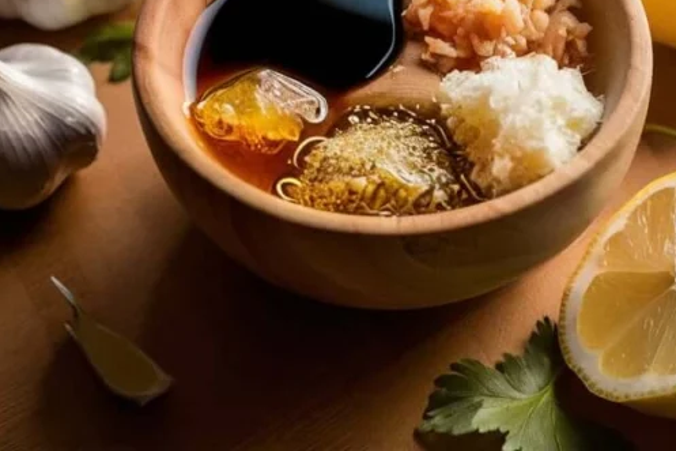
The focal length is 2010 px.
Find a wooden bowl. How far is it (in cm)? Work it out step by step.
Location: (392, 240)
Endpoints: (133, 64), (644, 111)
Size in pixels = sqrt((644 - 133)^2 + (111 - 64)^2) = 513 px
True size: about 11.9 cm
Distance = focal length * true size / size in pixels = 2010 * 11.9 / 513 = 46.6 cm
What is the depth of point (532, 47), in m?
0.498
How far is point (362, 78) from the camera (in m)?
0.495
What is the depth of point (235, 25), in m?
0.495
